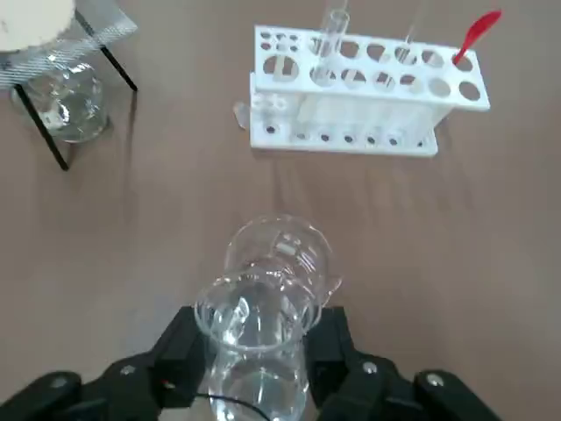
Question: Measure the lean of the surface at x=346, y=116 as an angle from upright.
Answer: Approximately 4 degrees

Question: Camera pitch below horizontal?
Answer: Approximately 68 degrees

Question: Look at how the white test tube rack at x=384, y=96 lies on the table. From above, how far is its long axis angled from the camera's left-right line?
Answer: Approximately 1 degree

